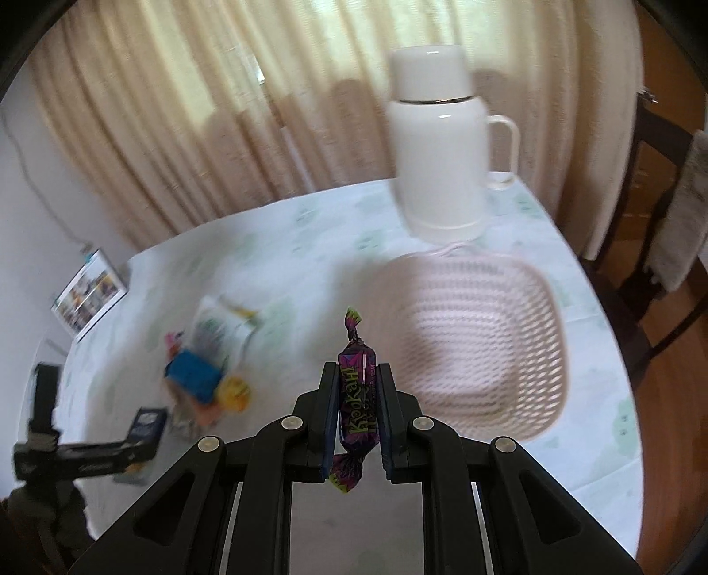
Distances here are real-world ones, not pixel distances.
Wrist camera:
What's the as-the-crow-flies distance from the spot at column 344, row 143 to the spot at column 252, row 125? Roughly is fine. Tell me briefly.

303 mm

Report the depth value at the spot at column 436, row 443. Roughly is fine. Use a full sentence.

The camera is 67 mm from the spot at column 436, row 443.

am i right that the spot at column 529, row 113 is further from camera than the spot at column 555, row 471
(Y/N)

Y

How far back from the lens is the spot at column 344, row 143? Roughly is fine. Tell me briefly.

Depth: 774 mm.

